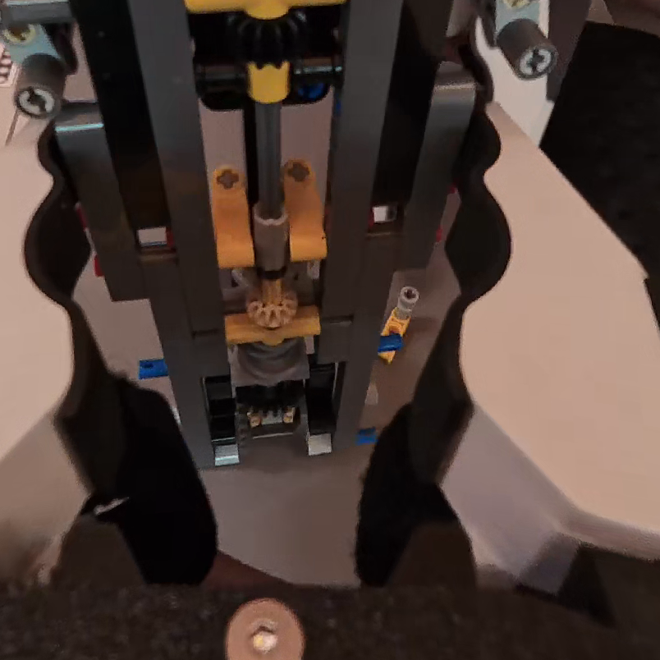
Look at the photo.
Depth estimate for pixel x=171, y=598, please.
roughly 5.8 centimeters

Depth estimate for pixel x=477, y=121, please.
roughly 11.6 centimeters

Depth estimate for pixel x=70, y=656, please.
roughly 5.4 centimeters

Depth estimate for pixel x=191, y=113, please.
roughly 9.8 centimeters

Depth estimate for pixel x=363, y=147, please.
roughly 11.2 centimeters

